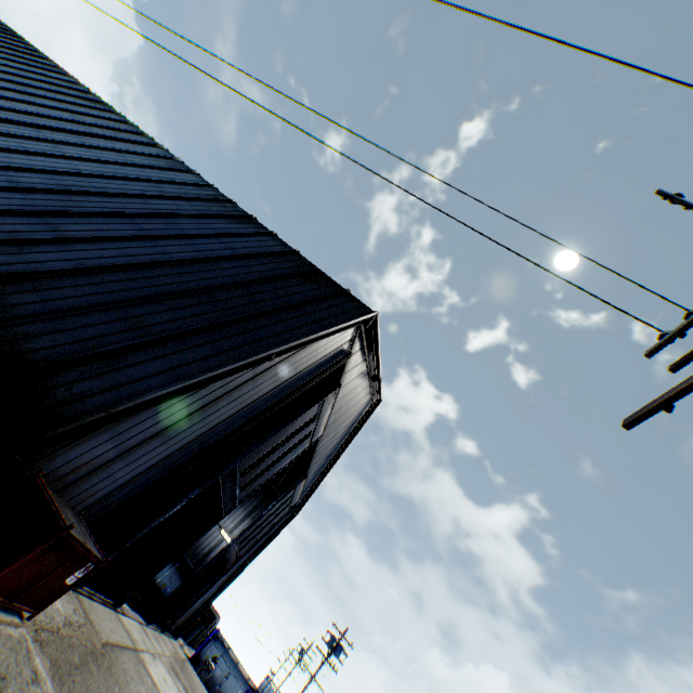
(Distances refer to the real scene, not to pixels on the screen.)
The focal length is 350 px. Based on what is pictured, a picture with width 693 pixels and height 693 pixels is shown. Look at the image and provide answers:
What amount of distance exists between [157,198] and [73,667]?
13.4 m

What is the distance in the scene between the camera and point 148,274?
368 inches

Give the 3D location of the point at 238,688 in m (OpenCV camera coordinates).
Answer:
(-9.39, 29.78, 30.20)

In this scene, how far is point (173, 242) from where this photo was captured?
1110 cm

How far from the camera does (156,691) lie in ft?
34.8

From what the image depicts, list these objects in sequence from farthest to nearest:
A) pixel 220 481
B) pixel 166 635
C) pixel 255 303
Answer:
pixel 166 635
pixel 220 481
pixel 255 303

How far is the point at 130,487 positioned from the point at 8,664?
4322 millimetres

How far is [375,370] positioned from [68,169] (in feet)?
49.6

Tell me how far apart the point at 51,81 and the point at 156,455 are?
904 inches

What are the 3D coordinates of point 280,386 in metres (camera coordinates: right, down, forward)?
(-2.15, 1.30, 11.36)

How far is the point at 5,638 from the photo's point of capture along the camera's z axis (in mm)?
4770

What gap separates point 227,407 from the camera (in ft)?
31.8

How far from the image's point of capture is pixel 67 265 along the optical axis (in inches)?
332

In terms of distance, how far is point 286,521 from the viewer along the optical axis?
94.0 ft

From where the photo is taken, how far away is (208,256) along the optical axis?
36.1 feet

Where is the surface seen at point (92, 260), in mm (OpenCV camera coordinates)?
(-6538, -2217, 8922)

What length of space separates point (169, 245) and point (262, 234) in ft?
13.5

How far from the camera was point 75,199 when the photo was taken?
35.4 ft

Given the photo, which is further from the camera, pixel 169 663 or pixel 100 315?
pixel 169 663

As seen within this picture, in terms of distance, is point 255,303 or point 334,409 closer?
point 255,303

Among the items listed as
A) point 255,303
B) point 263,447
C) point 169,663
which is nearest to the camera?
point 255,303

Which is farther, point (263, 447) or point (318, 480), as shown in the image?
point (318, 480)

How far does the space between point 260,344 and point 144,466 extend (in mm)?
4051
